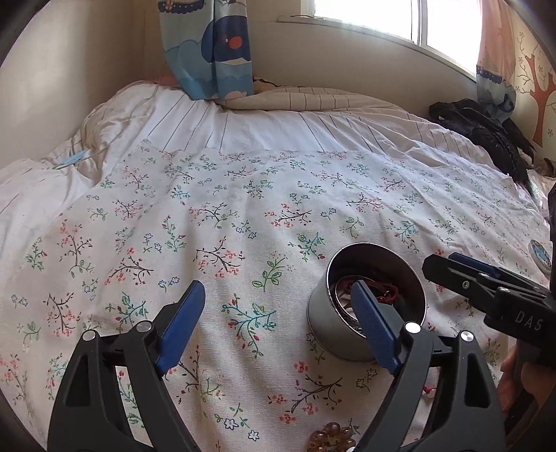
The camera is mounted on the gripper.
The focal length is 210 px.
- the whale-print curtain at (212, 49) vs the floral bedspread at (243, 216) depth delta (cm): 28.3
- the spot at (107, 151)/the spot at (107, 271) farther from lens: spot at (107, 151)
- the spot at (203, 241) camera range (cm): 22.8
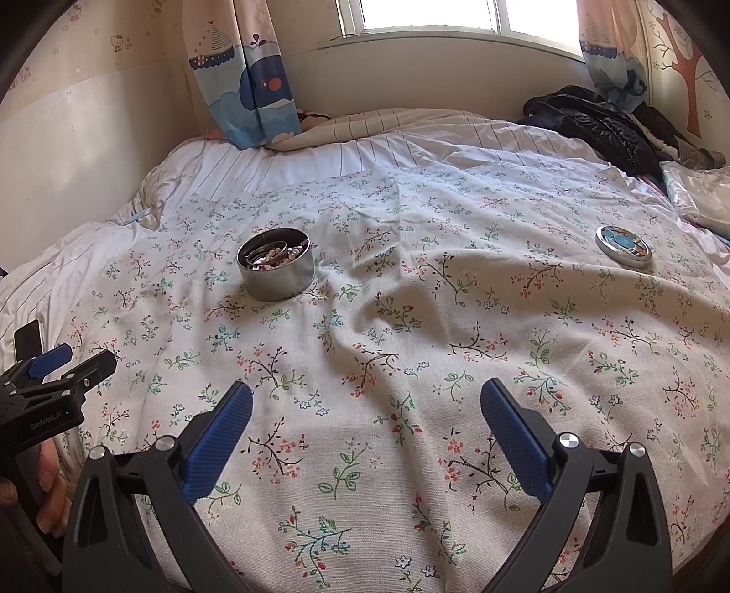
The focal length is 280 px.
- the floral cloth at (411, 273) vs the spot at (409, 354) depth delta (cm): 4.3
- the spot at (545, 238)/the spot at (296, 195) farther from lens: spot at (296, 195)
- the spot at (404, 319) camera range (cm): 26.9
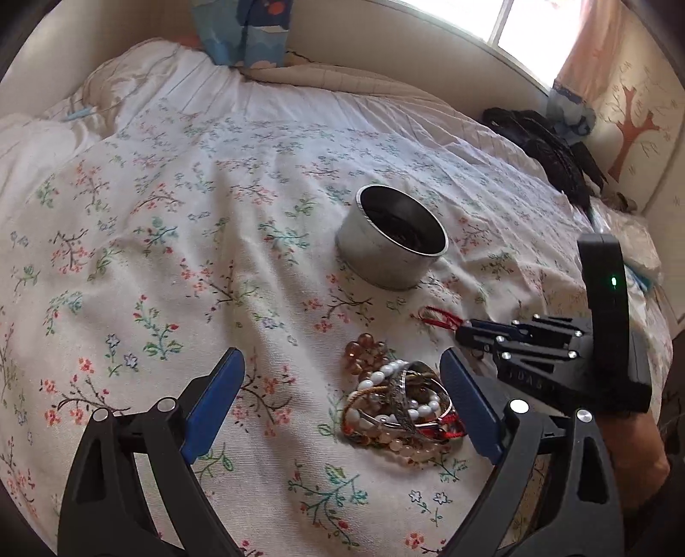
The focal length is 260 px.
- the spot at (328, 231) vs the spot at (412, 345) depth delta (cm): 5.6
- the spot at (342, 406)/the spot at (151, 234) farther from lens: spot at (151, 234)
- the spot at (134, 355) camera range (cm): 12.7
